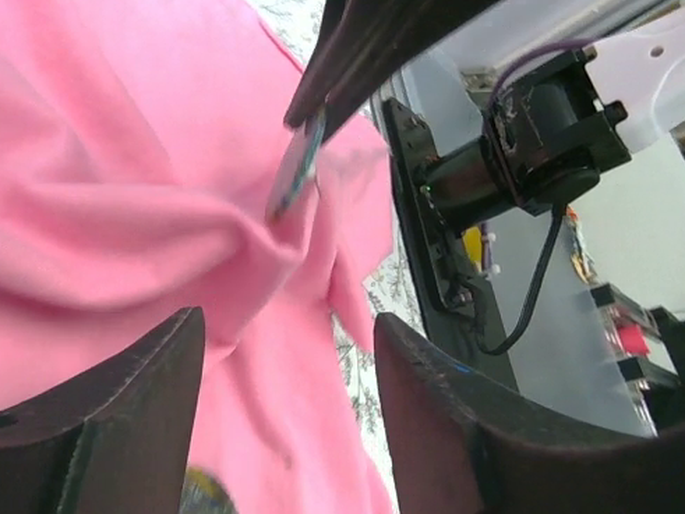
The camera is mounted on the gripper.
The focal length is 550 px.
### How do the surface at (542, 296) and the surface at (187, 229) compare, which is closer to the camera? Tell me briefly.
I'd say the surface at (187, 229).

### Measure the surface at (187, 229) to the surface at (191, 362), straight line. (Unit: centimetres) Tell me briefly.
~5.3 centimeters

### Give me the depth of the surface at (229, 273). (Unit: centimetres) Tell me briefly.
The camera is 18.6 centimeters from the surface at (229, 273).

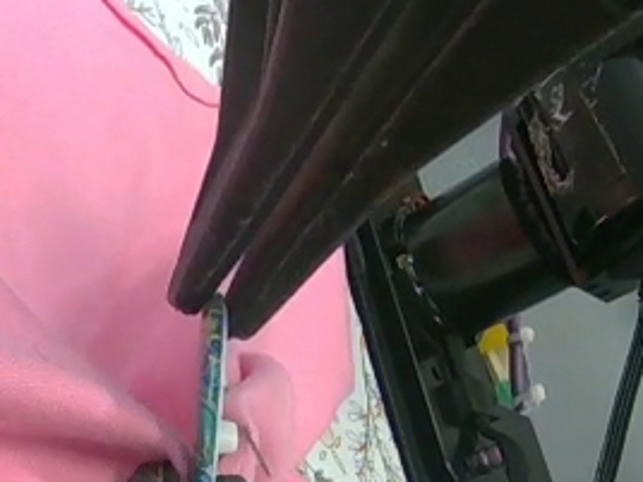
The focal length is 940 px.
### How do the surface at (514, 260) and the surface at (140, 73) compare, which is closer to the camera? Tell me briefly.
I'd say the surface at (140, 73).

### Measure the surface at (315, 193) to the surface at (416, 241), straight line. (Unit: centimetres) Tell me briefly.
~28.6 centimeters

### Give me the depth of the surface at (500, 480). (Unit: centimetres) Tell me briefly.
The camera is 40.3 centimeters from the surface at (500, 480).

